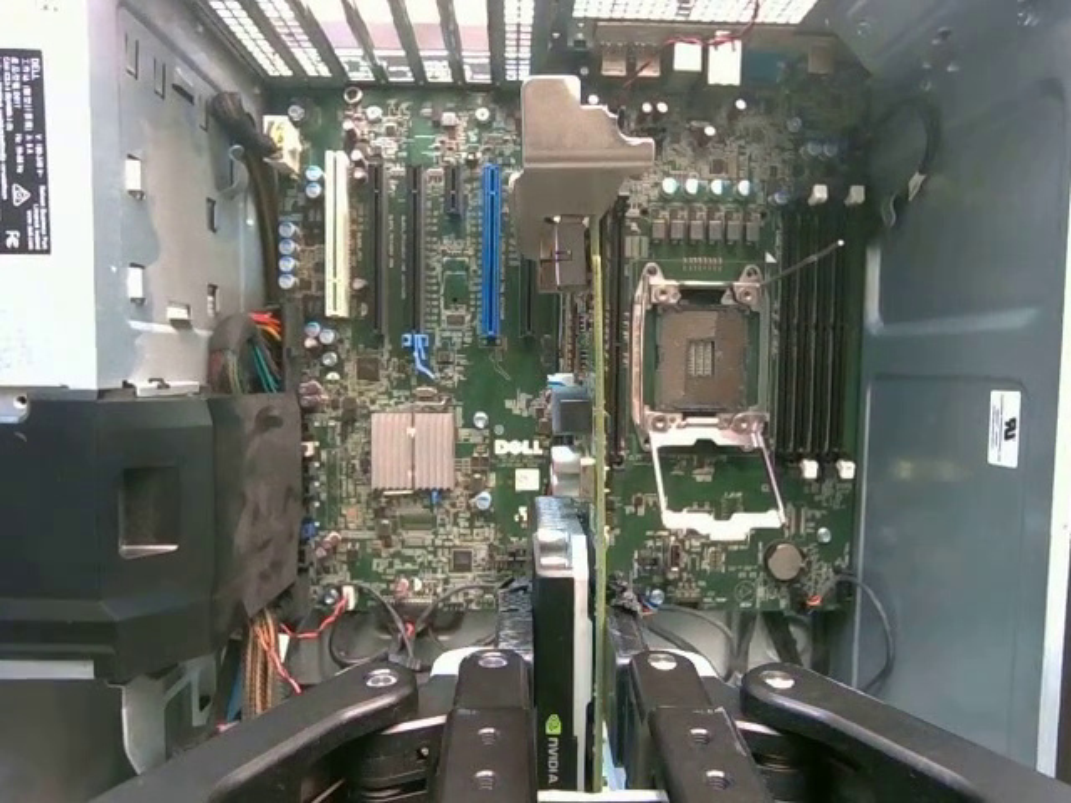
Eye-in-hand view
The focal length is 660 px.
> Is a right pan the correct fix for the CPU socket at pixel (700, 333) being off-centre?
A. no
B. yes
B
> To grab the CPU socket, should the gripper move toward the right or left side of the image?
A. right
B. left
A
